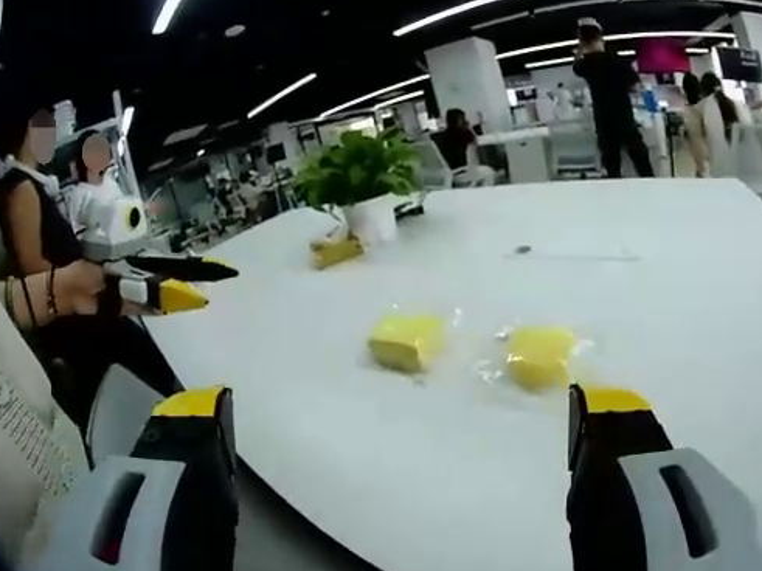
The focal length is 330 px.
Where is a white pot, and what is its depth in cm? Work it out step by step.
Location: (370, 218)
Edge pixels: (349, 229), (392, 216)
Size in pixels = sqrt((392 - 349)^2 + (229 - 216)^2) = 45 px
Physical size: about 12.8 cm
Depth = focal length * physical size / size in pixels = 330 * 12.8 / 45 = 93.9 cm
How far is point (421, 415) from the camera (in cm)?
32.9
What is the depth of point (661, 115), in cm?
242.2
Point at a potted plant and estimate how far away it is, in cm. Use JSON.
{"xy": [353, 176], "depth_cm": 80.3}
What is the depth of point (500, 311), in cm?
47.7
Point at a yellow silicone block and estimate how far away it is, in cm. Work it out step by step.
Location: (404, 342)
Edge pixels: (370, 343), (443, 343)
Size in pixels = 443 - 370 = 73 px
Physical size: about 9.7 cm
Depth = focal length * physical size / size in pixels = 330 * 9.7 / 73 = 43.8 cm
